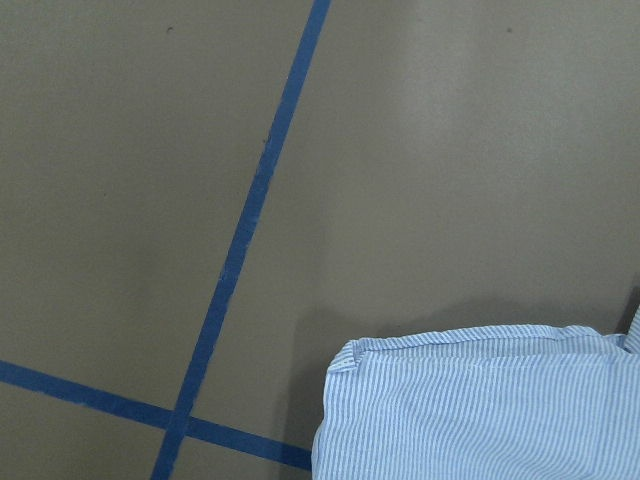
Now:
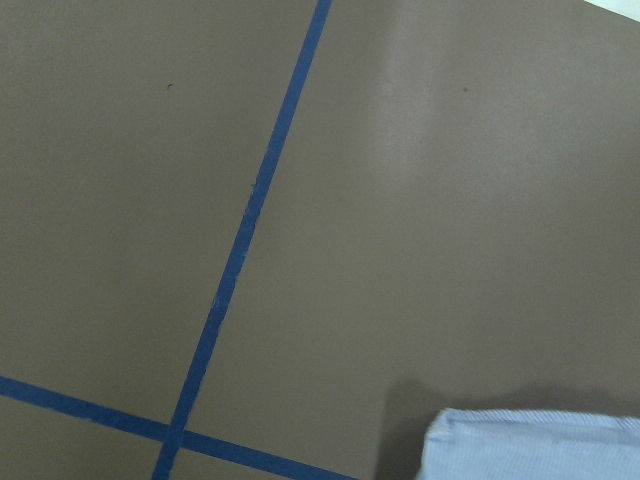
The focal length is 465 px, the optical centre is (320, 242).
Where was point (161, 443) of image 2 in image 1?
[164, 431]
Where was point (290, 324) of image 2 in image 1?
[308, 299]
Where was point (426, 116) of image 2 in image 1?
[464, 60]
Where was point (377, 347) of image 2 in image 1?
[407, 325]
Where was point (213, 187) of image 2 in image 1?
[220, 143]
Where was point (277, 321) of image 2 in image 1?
[293, 295]
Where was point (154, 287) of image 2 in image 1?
[154, 257]
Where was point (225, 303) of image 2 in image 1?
[234, 275]
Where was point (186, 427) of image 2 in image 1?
[191, 413]
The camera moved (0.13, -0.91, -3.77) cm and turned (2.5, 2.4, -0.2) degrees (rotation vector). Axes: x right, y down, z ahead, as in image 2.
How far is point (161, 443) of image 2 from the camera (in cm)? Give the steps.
In image 1: (164, 431)
Lens distortion: small
With the camera's turn undone = (164, 431) rotated by (-2.5, -2.4, 0.2) degrees = (138, 458)
Disparity in x = 138 - 161 = -23 px
Pixels from centre = 138 - 320 = -182 px
Depth = (focal length * move right - pixels from centre * move ahead) / disparity = (465 * 0.13 - (-182) * (-3.77)) / (-23) = (60.45 - 686.14) / (-23) = -625.69 / (-23) = 27.2 cm
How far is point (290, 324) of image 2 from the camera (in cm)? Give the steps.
In image 1: (308, 299)
Lens distortion: small
With the camera's turn undone = (308, 299) rotated by (-2.5, -2.4, 0.2) degrees = (288, 320)
Disparity in y = 320 - 324 = -4 px, too small to triangulate
Depth by eye ~ 29.5 cm
